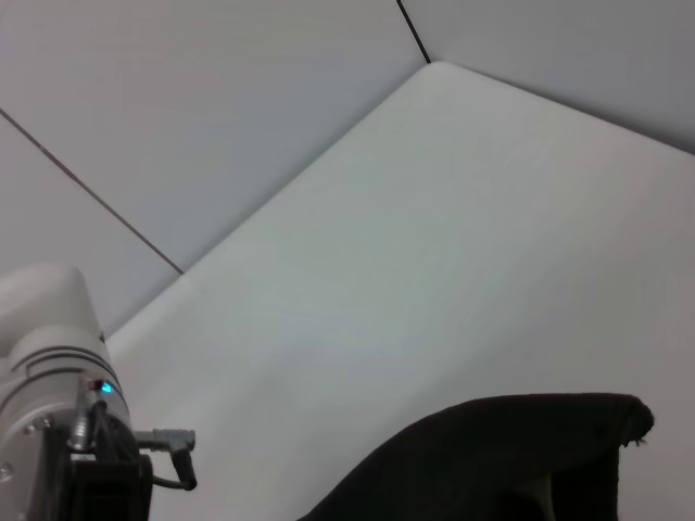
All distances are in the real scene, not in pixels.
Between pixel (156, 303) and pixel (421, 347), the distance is 37 cm.
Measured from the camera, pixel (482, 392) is 49 cm away.
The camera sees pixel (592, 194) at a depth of 56 cm.
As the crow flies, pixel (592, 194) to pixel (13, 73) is 53 cm.
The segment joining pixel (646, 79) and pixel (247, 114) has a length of 41 cm.
